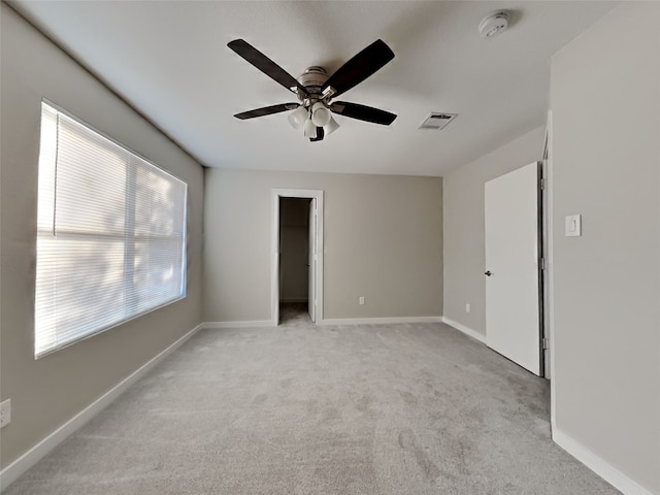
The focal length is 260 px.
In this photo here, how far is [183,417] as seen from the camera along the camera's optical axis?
1.82 metres

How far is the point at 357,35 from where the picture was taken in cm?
145

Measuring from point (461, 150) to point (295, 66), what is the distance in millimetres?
2335

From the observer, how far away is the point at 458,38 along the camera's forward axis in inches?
58.0

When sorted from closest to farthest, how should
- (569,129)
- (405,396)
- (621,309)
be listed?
(621,309), (569,129), (405,396)

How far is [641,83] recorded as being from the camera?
1.21m

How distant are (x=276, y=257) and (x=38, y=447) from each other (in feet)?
9.32

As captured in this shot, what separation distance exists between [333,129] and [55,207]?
71.9 inches

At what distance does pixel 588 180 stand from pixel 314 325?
348cm

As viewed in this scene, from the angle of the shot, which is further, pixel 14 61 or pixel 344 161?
pixel 344 161

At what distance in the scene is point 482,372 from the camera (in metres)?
2.50

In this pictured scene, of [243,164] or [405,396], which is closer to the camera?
[405,396]

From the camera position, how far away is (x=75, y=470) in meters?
1.38

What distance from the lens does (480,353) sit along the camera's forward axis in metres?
2.99

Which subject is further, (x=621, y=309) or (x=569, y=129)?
(x=569, y=129)

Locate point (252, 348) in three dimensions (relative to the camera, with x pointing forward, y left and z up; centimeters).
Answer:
(315, 93, -120)

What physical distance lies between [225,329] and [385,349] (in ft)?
7.58

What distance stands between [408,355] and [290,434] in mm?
1699

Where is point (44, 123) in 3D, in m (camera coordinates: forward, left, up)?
(1.51, 1.64, 0.71)

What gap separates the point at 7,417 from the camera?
51.1 inches

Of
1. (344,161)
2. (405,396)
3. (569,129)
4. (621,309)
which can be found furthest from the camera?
(344,161)

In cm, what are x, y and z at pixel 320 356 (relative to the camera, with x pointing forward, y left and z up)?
(290, 11, -120)

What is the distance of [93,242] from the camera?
1.85m
